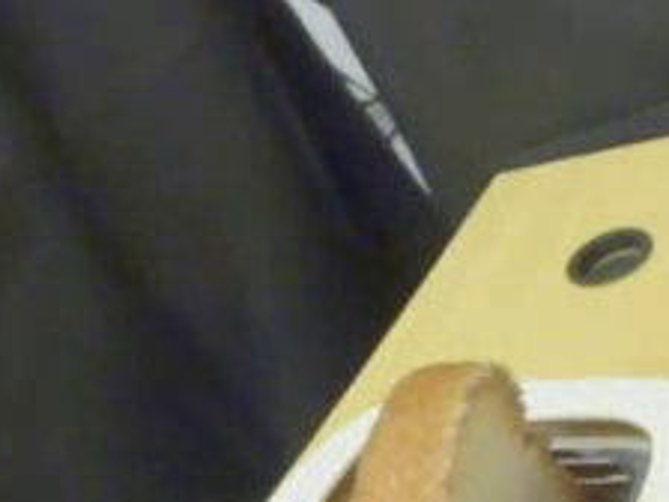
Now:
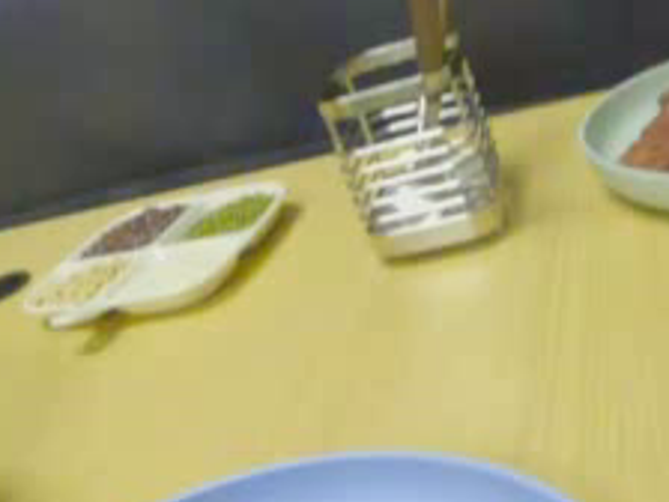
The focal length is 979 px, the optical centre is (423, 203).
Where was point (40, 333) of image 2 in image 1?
out of view
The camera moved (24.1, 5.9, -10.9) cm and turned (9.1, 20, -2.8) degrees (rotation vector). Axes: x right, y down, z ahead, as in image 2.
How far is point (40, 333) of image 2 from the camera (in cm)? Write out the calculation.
Match in image 1: out of view, so can't triangulate
Depth by eye ≈ 61.0 cm
